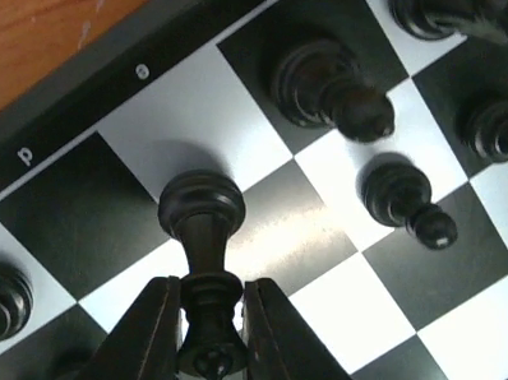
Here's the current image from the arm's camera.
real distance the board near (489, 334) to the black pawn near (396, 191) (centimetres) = 5.9
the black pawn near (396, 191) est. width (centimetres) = 1.2
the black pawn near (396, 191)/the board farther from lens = board
